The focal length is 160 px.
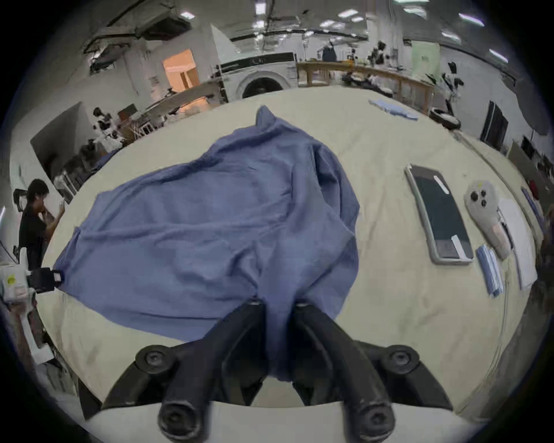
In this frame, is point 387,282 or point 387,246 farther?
point 387,246

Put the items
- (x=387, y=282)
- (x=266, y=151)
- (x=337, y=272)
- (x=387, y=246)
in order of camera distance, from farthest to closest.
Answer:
(x=266, y=151), (x=337, y=272), (x=387, y=246), (x=387, y=282)

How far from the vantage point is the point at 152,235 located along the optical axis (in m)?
0.188

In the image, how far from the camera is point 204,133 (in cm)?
40.8

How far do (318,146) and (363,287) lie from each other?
0.205 m

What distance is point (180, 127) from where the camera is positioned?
0.572m

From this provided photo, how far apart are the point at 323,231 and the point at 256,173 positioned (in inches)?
4.89

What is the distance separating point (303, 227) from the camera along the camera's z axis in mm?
190

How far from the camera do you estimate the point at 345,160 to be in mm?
233

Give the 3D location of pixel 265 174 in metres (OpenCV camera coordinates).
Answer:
(-0.017, -0.068, 0.227)

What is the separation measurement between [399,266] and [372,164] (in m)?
0.166

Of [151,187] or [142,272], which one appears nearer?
[142,272]

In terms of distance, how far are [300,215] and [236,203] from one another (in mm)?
82

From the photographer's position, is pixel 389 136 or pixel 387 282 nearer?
pixel 387 282

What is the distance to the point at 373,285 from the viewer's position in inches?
4.88

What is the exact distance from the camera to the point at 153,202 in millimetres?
233

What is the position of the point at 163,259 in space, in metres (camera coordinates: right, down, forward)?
(-0.141, 0.046, 0.168)

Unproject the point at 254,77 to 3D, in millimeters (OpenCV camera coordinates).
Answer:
(-175, -1134, 952)

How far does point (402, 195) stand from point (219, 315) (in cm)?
27.3

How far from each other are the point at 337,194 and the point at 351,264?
98 millimetres

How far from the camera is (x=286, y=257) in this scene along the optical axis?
0.169 m

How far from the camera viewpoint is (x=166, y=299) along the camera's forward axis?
0.158m

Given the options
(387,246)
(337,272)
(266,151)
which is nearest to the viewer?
(387,246)
